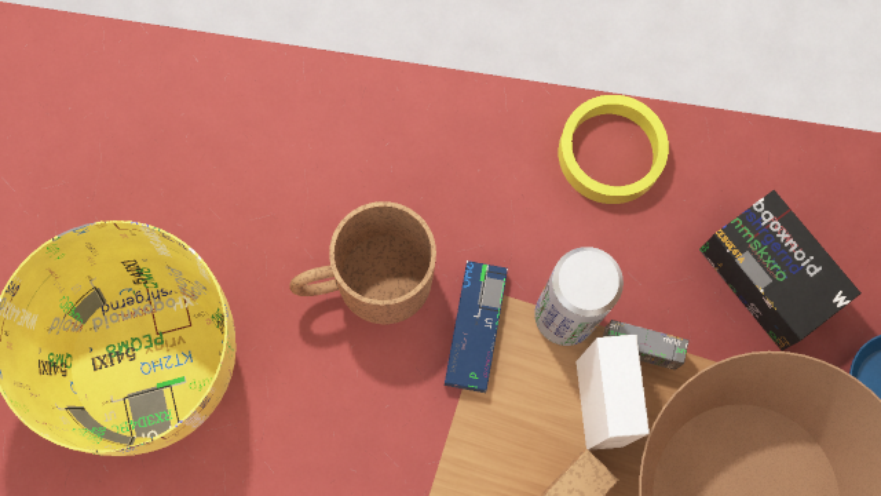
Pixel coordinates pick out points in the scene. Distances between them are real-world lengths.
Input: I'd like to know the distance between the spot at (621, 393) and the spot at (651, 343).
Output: Roughly 10.3 centimeters.
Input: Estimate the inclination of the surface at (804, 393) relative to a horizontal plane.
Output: Roughly 73°.
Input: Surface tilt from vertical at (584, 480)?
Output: Roughly 90°.
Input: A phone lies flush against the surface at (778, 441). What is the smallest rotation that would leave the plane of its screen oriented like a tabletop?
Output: Roughly 0°.
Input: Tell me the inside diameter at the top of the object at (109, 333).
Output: Roughly 16.8 centimeters.
